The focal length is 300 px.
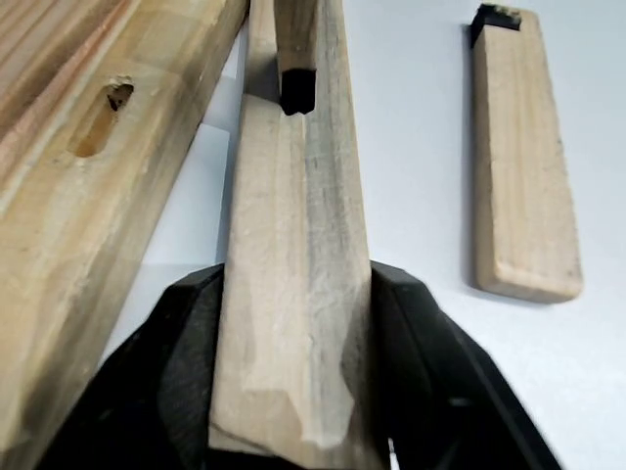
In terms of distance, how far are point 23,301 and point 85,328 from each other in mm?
16

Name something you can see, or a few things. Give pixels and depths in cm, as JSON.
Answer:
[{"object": "wooden bar", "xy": [294, 295], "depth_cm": 8.3}]

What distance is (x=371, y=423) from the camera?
72 mm

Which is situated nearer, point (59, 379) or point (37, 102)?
point (59, 379)

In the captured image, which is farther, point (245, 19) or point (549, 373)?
point (245, 19)

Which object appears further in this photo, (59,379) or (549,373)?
(549,373)

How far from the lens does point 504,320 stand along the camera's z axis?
0.10 meters

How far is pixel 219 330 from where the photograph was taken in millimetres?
79

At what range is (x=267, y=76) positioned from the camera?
0.12 metres

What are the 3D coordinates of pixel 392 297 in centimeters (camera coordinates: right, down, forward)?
(2.1, 1.1, 7.3)

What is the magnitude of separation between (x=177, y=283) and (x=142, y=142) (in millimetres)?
55

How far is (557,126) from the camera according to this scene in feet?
0.40

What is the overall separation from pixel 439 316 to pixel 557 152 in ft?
0.33

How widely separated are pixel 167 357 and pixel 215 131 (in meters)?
0.11

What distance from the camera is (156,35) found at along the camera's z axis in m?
0.12

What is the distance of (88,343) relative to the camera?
0.283 feet

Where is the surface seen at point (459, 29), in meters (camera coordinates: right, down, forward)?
(0.082, -0.120, 0.160)

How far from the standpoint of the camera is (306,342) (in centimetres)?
7.8
